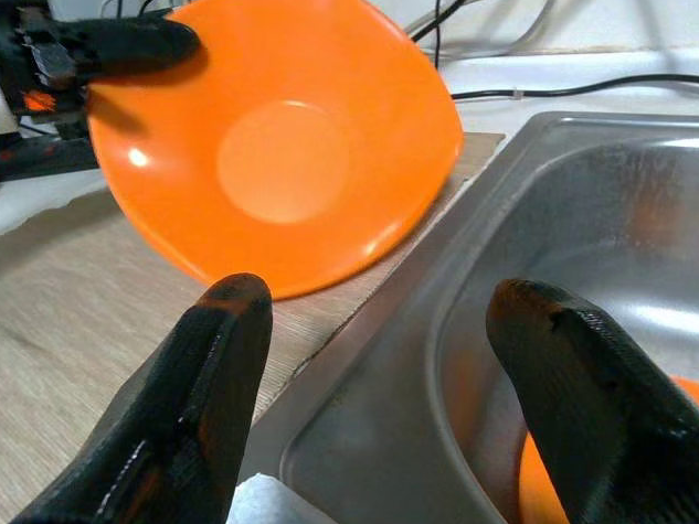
i need the depth for pixel (243, 14)
Give it in centimeters. No need to be exact.
=> about 28cm
how far away is pixel (383, 471) from the camera in this shot
Give it in centimeters. No need to be exact.
=> about 16cm
Does the camera see pixel (340, 292) at a greater distance than pixel (583, 494)?
=> yes
Find the depth of pixel (104, 168). Give it in centimeters. No need to be exact.
=> about 24cm
Of the two, pixel (363, 279) and pixel (592, 264), which is closest to the camera?
=> pixel (363, 279)
